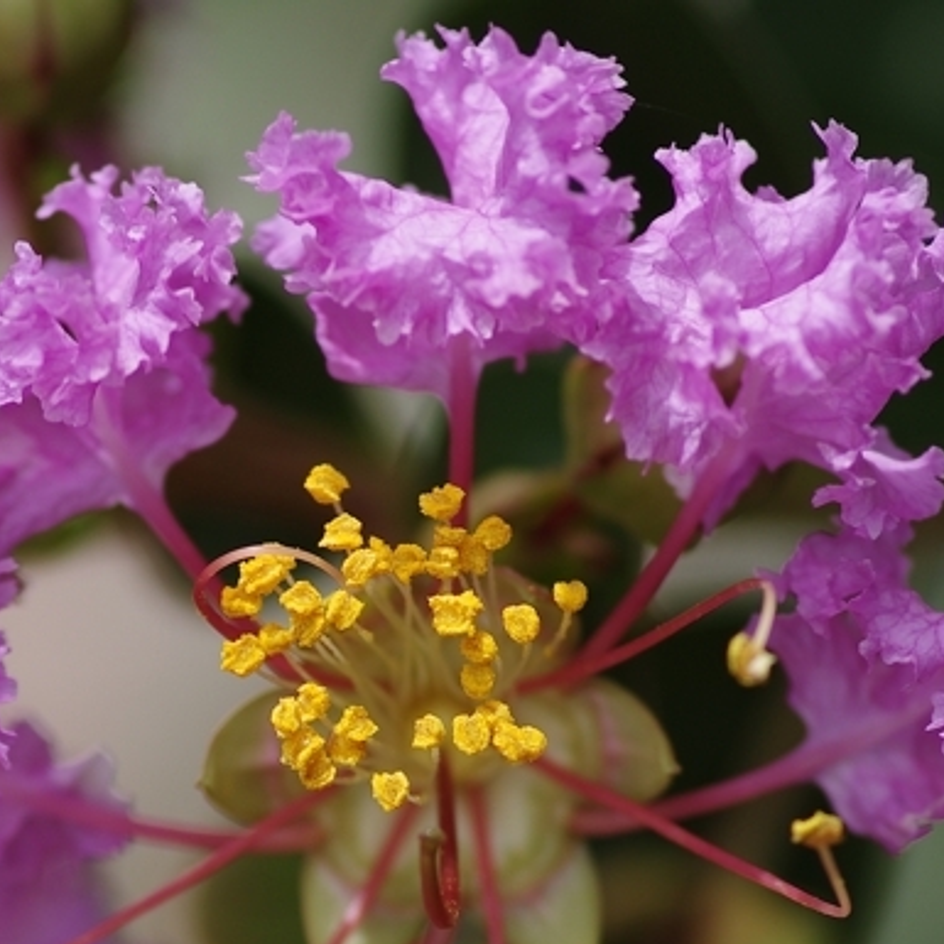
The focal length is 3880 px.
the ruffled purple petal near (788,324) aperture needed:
1.3cm
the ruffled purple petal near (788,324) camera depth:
12.8cm
